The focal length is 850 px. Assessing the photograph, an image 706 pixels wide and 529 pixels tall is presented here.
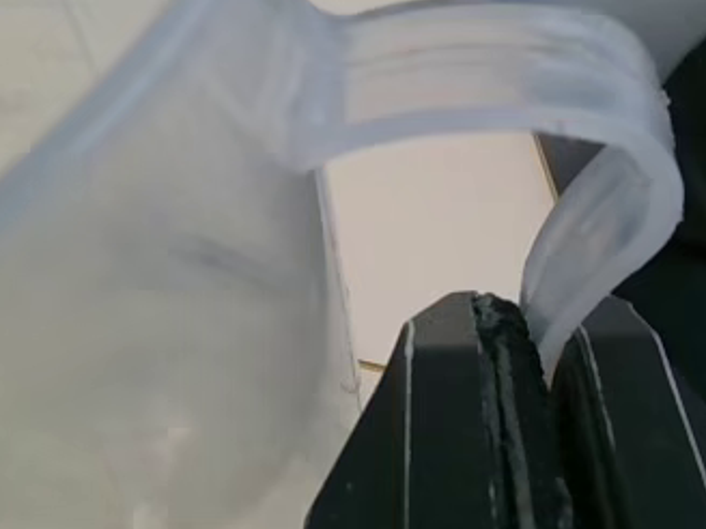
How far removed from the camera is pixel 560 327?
0.242 ft

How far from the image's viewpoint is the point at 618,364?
0.223 ft

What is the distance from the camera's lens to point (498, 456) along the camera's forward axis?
63 millimetres

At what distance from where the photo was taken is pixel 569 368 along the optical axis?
0.070m

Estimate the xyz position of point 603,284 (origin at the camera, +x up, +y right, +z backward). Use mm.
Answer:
(-2, 22, -73)

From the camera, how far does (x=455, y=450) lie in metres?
0.062

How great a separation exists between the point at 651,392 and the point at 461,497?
0.060ft

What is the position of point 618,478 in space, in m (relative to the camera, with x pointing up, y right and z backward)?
(-0.015, 0.019, -0.059)

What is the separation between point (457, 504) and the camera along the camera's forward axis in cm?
5.9

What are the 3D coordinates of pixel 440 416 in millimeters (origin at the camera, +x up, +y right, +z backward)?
(-12, 7, -65)

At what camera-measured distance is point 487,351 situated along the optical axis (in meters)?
0.072

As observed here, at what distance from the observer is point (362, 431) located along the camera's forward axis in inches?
2.60

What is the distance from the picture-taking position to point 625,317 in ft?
0.242
